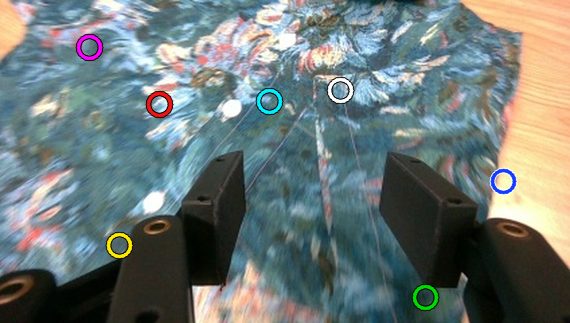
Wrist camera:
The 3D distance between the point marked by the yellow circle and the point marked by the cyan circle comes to 0.132 meters.
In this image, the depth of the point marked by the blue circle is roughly 0.168 meters.
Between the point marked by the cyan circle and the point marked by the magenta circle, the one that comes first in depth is the point marked by the cyan circle.
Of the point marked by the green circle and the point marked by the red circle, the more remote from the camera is the point marked by the red circle.
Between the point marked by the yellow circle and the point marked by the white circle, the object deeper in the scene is the point marked by the white circle.
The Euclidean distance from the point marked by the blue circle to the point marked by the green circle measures 0.082 meters.
